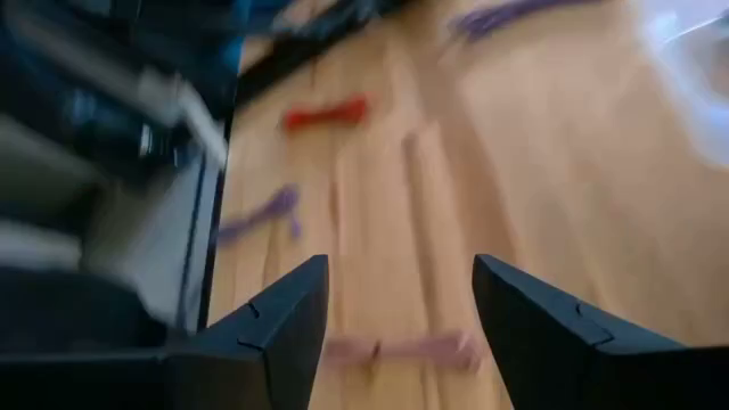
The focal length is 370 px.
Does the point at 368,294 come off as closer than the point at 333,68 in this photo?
Yes

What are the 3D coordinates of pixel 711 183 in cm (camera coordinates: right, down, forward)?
(22.5, -1.5, 24.1)

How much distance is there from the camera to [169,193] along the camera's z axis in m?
2.727

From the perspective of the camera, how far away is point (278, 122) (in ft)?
1.868

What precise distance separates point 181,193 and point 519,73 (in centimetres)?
270.2

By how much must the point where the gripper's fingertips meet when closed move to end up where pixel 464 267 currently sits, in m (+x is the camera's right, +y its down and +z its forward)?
(0.069, 0.034, 0.207)

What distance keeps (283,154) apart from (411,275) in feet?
0.943

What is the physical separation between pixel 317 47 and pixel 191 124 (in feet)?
0.805

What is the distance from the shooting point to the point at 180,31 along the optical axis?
524mm

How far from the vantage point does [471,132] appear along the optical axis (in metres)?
0.362

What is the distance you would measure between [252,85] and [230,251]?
29.6 cm

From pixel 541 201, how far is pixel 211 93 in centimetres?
55.4

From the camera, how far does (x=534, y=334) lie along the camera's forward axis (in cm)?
7.4

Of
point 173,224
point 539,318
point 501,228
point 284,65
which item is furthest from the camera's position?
point 173,224

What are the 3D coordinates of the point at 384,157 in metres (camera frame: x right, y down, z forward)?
(0.015, -0.054, 0.416)

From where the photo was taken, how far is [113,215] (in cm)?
318.8

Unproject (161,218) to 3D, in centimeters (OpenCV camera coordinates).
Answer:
(-151.7, 8.8, 264.5)

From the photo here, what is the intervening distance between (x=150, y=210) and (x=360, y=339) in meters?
2.967

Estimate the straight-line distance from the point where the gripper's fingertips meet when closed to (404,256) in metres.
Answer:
0.248

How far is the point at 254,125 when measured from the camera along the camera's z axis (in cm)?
61.0

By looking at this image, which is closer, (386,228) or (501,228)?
(501,228)

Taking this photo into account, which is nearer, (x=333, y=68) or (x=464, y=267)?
(x=464, y=267)

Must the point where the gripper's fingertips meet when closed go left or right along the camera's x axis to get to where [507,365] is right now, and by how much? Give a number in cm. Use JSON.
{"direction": "right", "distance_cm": 2.1}

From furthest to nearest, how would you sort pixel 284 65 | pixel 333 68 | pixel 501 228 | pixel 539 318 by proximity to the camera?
pixel 284 65
pixel 333 68
pixel 501 228
pixel 539 318

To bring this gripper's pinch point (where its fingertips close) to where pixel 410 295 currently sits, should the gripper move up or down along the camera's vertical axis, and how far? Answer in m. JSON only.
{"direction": "down", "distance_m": 0.063}

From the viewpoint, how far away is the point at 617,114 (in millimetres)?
290

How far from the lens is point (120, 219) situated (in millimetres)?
3074
